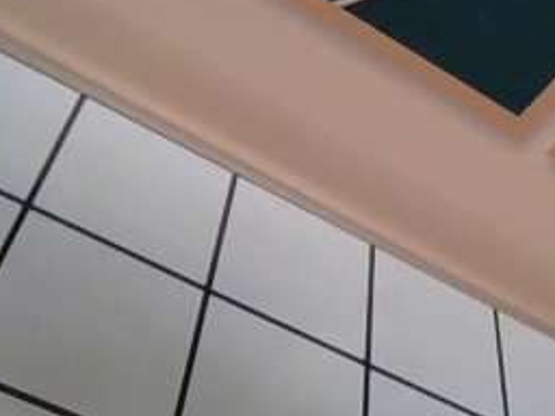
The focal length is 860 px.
which is deeper the surface at (471,321) or the surface at (7,230) -> I'd go with the surface at (471,321).
Depth reading at the surface at (423,152)? -> The surface at (423,152) sits about 54.2cm away.
Could you check if the surface at (94,37) is closer to the camera than 39cm? -> no
Quick one: depth of the surface at (259,250)? -> That's 49.2cm.
How far is the surface at (471,321) away from the surface at (7,230)? -> I'd say 29.6cm.
depth from camera for the surface at (259,183) -> 53.2cm, roughly.
Say the depth of the surface at (365,380). -> I'd estimate 46.6cm.
distance the surface at (259,250) and the surface at (365,380) -> Straight line: 9.5cm.
